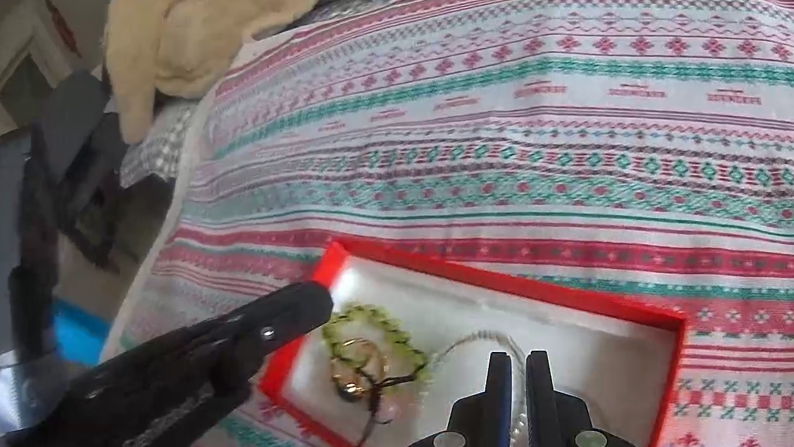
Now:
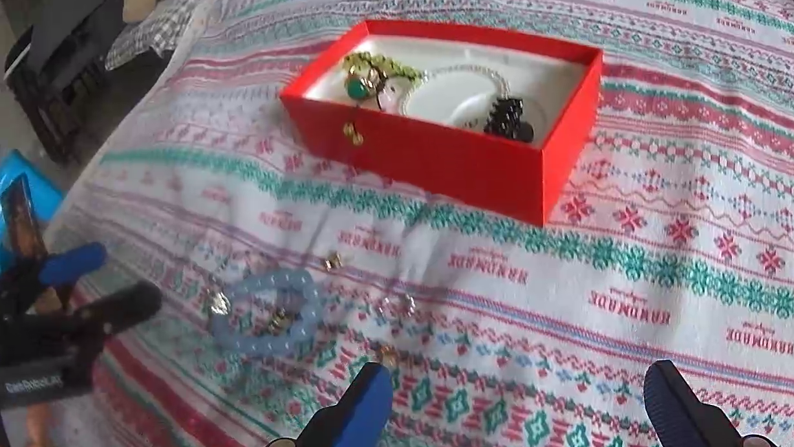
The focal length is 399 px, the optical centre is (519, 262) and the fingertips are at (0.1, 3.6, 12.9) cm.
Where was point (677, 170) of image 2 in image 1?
[782, 434]
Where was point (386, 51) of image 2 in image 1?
[374, 289]
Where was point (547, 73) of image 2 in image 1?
[605, 343]
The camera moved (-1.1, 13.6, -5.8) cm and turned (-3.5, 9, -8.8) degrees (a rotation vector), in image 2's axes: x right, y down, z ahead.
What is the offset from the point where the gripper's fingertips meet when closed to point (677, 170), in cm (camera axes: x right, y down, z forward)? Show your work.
In image 1: (782, 434)
Lens distortion: too large to triangulate
Depth by eye ≈ 21.6 cm
Right of the camera ≈ 9.3 cm
Down from the camera ≈ -5.4 cm
Offset = (right, down, depth) - fingertips = (9.3, -5.4, 21.6) - (0.1, 3.6, 12.9) = (9.2, -9.0, 8.7) cm
Between the fingers? no
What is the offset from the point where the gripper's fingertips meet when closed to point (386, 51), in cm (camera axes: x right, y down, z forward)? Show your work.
In image 1: (374, 289)
Lens distortion: too large to triangulate
Depth by eye ≈ 23.8 cm
Right of the camera ≈ -9.2 cm
Down from the camera ≈ -14.7 cm
Offset = (right, down, depth) - fingertips = (-9.2, -14.7, 23.8) - (0.1, 3.6, 12.9) = (-9.3, -18.3, 10.9) cm
Between the fingers? no
